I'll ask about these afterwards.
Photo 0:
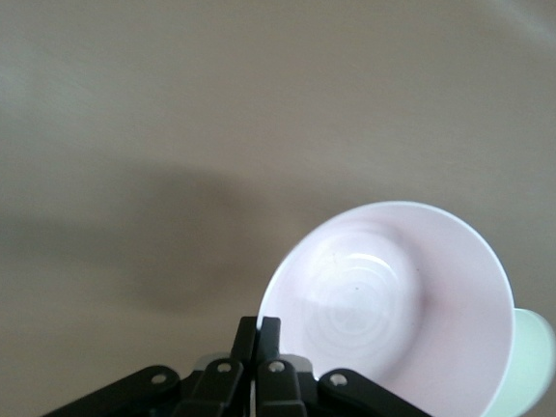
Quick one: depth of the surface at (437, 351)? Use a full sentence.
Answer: The surface at (437, 351) lies at roughly 18.5cm from the camera.
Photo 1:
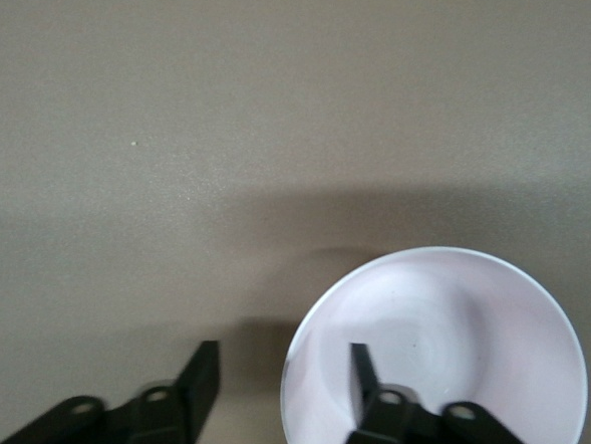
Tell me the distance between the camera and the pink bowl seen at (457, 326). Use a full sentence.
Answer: The distance from the camera to the pink bowl seen at (457, 326) comes out to 18.5cm.
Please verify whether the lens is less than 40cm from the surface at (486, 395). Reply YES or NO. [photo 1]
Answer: YES.
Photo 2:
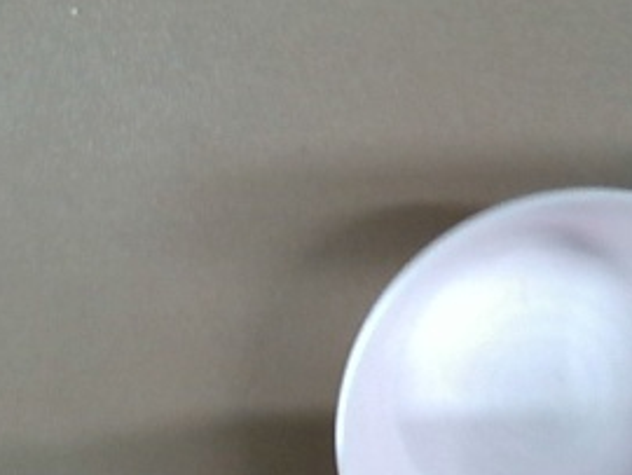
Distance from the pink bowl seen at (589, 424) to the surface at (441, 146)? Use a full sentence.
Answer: Between the surface at (441, 146) and the pink bowl seen at (589, 424), the distance is 8.9cm.
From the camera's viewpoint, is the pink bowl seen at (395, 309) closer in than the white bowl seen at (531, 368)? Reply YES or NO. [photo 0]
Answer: YES.
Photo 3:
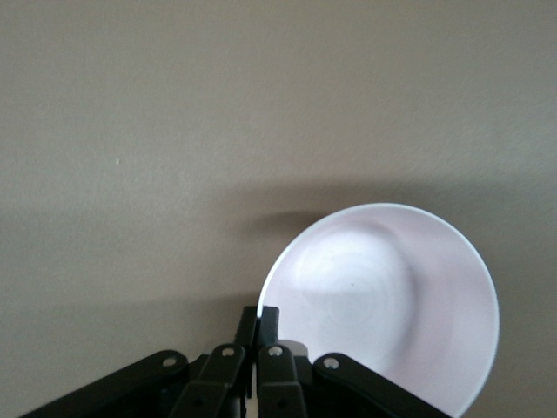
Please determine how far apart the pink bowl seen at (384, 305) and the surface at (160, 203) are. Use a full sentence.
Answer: The direct distance between the pink bowl seen at (384, 305) and the surface at (160, 203) works out to 14.2cm.
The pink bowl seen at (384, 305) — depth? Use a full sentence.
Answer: Seen from the camera, the pink bowl seen at (384, 305) lies at a depth of 19.0cm.
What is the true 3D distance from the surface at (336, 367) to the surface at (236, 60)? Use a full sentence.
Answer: In the real scene, the surface at (336, 367) and the surface at (236, 60) are separated by 17.0cm, point to point.
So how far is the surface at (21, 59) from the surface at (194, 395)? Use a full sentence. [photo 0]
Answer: The distance from the surface at (21, 59) to the surface at (194, 395) is 27.7cm.
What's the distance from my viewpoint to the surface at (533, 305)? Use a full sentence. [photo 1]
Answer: In camera coordinates, the surface at (533, 305) has a depth of 15.8cm.
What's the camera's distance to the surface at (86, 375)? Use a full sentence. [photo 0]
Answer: In camera coordinates, the surface at (86, 375) has a depth of 30.4cm.
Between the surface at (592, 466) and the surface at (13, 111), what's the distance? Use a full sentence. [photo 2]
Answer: The surface at (592, 466) and the surface at (13, 111) are 19.0cm apart.
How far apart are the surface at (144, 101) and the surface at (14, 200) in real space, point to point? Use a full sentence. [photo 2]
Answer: The surface at (144, 101) and the surface at (14, 200) sit about 4.5cm from each other.
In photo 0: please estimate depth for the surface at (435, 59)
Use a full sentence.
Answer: The surface at (435, 59) lies at roughly 32.8cm from the camera.
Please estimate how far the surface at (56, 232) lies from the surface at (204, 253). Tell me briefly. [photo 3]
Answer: Straight-line distance, the surface at (56, 232) to the surface at (204, 253): 8.8cm.
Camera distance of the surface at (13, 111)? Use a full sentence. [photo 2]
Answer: The range from the camera to the surface at (13, 111) is 25.1cm.
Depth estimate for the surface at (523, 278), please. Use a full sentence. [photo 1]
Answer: From where the picture was taken, the surface at (523, 278) is about 15.2cm away.
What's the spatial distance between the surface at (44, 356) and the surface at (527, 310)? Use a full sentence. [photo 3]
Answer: The distance separating the surface at (44, 356) and the surface at (527, 310) is roughly 29.4cm.
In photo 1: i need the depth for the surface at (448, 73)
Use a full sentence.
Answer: The surface at (448, 73) is at a depth of 18.5cm.
